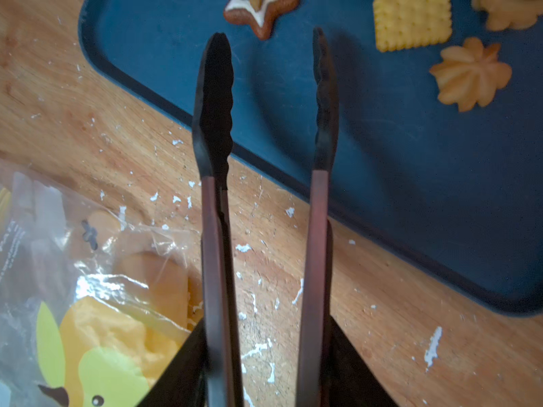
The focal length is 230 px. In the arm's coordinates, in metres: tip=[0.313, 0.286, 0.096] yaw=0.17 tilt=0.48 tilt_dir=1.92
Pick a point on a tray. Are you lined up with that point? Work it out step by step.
Tray: at (472, 191)
Going straight down, the gripper lands at: (278, 270)
Error right in the image ≈ 0.135 m
Error up in the image ≈ 0.057 m
Image right, in the arm's axes = (cos(yaw), sin(yaw)) = (cos(0.17), sin(0.17)) = (0.986, 0.169)
Image up, in the arm's axes = (-sin(yaw), cos(yaw)) = (-0.169, 0.986)
Move = error right × image right + error up × image up = 0.135 × (0.986, 0.169) + 0.057 × (-0.169, 0.986) = (0.123, 0.079) m
New position = tip + move = (0.313, 0.286) + (0.123, 0.079) = (0.436, 0.365) m
Length of the move = √(0.123² + 0.079²) = 0.146 m
Lined up (within 0.02 m)? 0.146 ≥ 0.02, so no
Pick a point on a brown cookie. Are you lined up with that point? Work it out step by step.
Brown cookie: at (241, 13)
Going straight down, the gripper lands at: (278, 270)
Error right in the image ≈ -0.026 m
Error up in the image ≈ 0.170 m
Image right, in the arm's axes = (cos(yaw), sin(yaw)) = (cos(0.17), sin(0.17)) = (0.986, 0.169)
Image up, in the arm's axes = (-sin(yaw), cos(yaw)) = (-0.169, 0.986)
Move = error right × image right + error up × image up = -0.026 × (0.986, 0.169) + 0.170 × (-0.169, 0.986) = (-0.054, 0.163) m
New position = tip + move = (0.313, 0.286) + (-0.054, 0.163) = (0.259, 0.449) m
Length of the move = √((-0.054)² + 0.163²) = 0.172 m
Lined up (within 0.02 m)? 0.172 ≥ 0.02, so no
